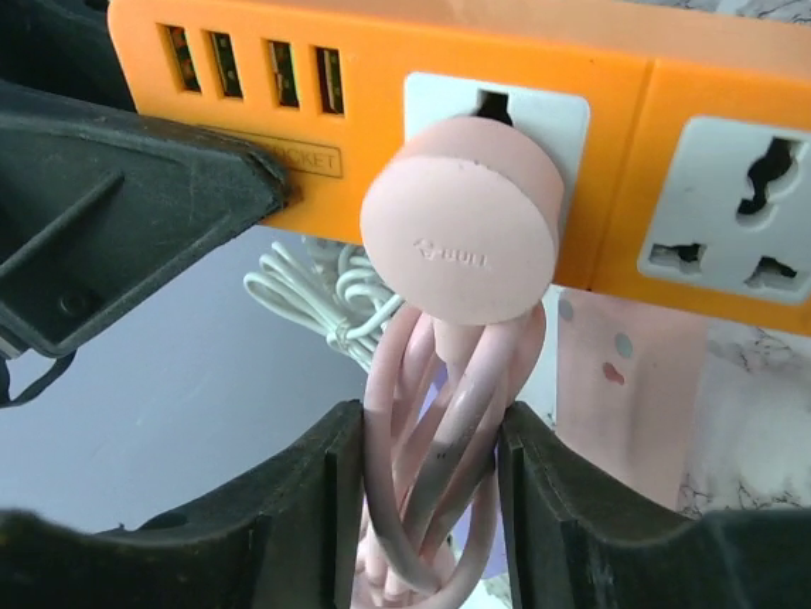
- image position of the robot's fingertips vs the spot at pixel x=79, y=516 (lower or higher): higher
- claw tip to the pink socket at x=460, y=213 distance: 70 millimetres
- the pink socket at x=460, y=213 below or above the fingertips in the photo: above
